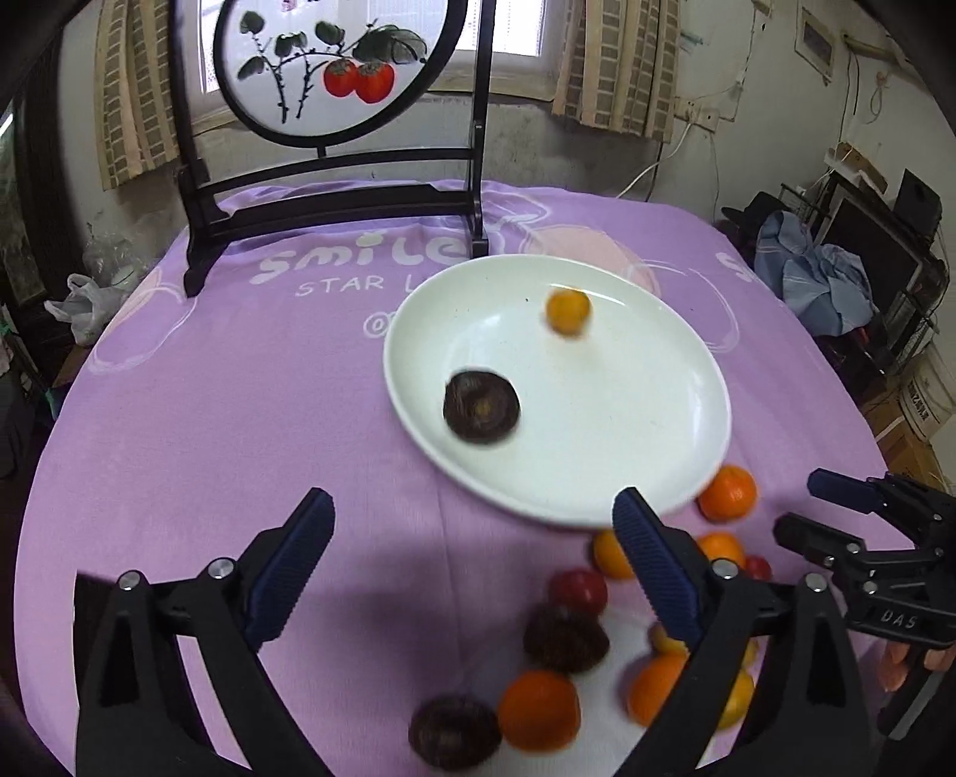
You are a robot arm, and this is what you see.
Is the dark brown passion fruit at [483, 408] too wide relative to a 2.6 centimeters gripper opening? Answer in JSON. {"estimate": true}
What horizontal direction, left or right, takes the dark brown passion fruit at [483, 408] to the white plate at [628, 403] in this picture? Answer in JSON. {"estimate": "right"}
